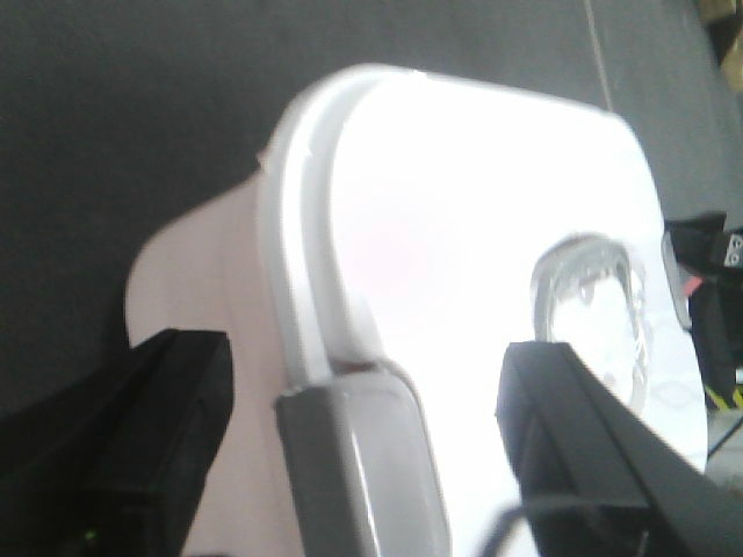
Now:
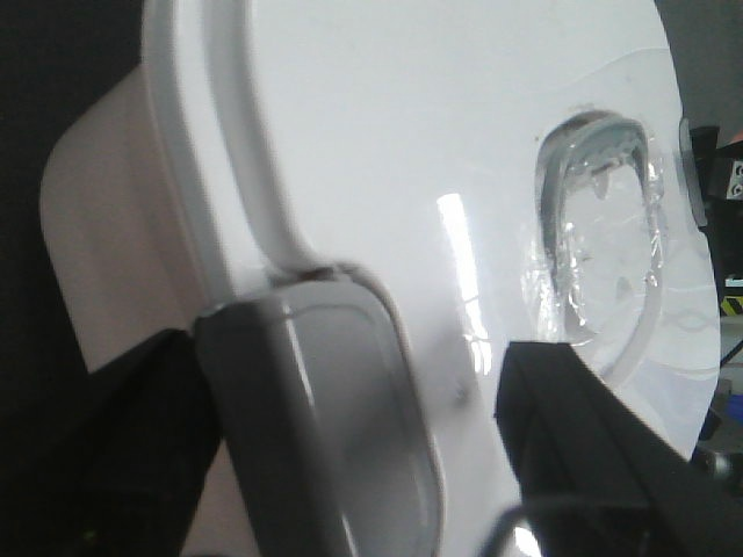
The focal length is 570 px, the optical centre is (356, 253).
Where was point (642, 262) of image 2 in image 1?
[627, 360]
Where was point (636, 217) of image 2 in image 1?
[621, 321]
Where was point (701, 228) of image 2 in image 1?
[686, 328]
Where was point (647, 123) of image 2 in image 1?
[629, 242]
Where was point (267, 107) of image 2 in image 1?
[337, 250]
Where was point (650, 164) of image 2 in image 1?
[633, 275]
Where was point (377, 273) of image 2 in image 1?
[406, 366]
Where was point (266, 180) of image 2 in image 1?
[333, 299]
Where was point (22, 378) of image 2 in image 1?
hidden
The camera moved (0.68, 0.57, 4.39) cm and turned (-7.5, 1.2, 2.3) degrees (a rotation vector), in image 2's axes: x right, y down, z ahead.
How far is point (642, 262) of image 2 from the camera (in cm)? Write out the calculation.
Same point in image 1: (627, 360)
Lens distortion: small
Corrected for the turn = (627, 360) rotated by (7.5, -1.2, -2.3) degrees = (611, 273)
Shift in x = 611 - 642 = -31 px
Pixels from centre = 611 - 356 = 255 px
Depth = (focal length * move right - pixels from centre * move ahead) / shift = (570 * 0.68 - 255 * 4.39) / (-31) = (387.6 - 1119.45) / (-31) = -731.85 / (-31) = 23.6 cm
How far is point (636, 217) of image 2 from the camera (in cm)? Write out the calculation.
Same point in image 1: (621, 321)
Lens distortion: small
Corrected for the turn = (621, 321) rotated by (7.5, -1.2, -2.3) degrees = (606, 236)
Shift in x = 606 - 636 = -30 px
Pixels from centre = 606 - 356 = 250 px
Depth = (focal length * move right - pixels from centre * move ahead) / shift = (570 * 0.68 - 250 * 4.39) / (-30) = (387.6 - 1097.5) / (-30) = -709.9 / (-30) = 23.7 cm
